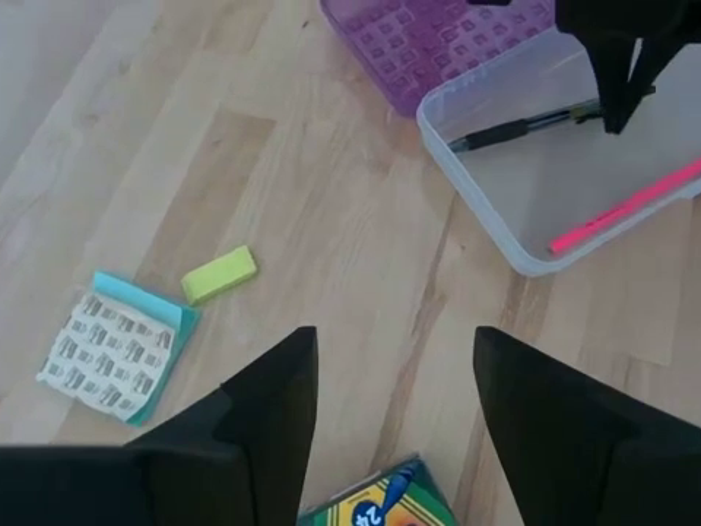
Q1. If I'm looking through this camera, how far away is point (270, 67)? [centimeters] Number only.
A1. 36.5

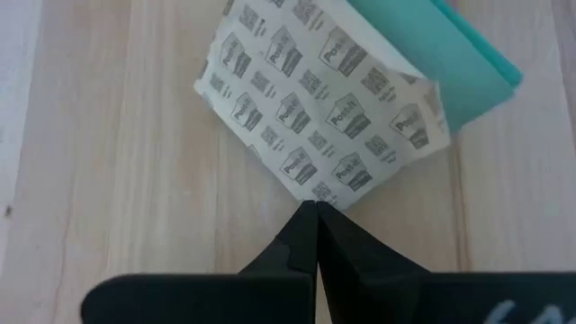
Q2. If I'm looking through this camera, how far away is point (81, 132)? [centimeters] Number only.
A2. 13.0

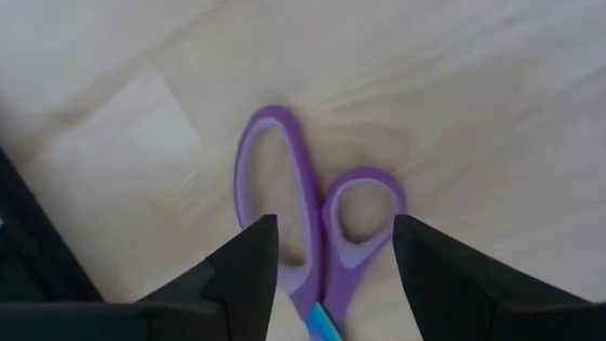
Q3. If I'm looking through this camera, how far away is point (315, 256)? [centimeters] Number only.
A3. 15.7

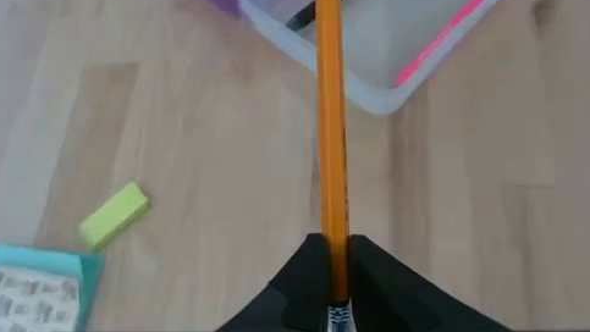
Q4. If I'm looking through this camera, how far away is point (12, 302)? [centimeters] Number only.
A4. 23.9

